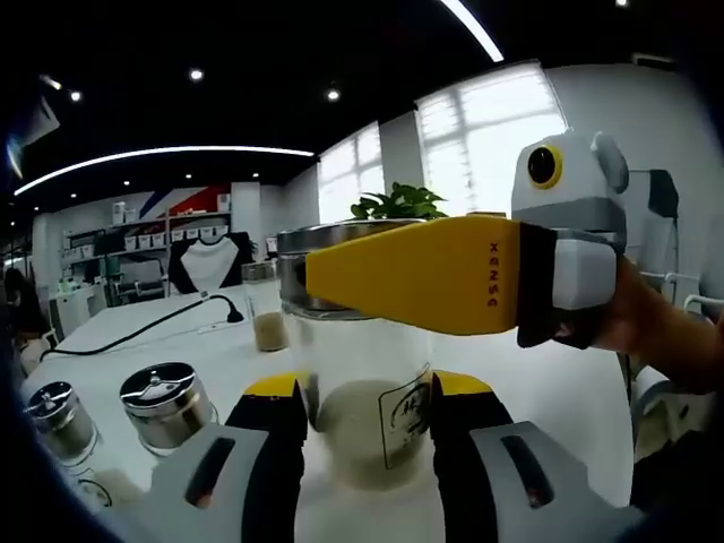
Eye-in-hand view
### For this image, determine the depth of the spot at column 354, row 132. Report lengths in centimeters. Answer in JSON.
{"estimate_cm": 334}

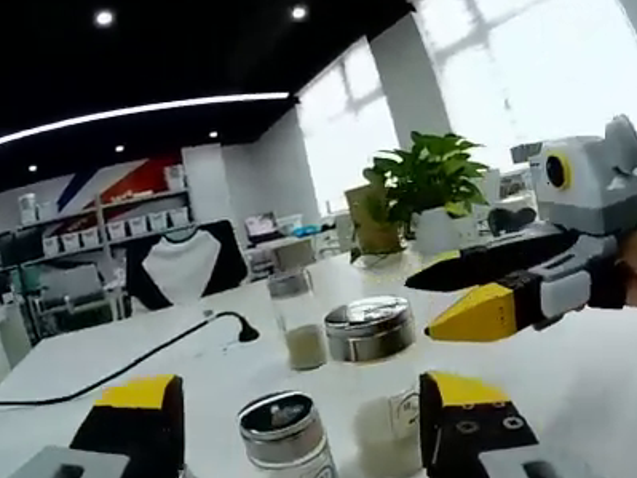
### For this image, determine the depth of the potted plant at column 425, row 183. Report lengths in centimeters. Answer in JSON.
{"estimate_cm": 94}

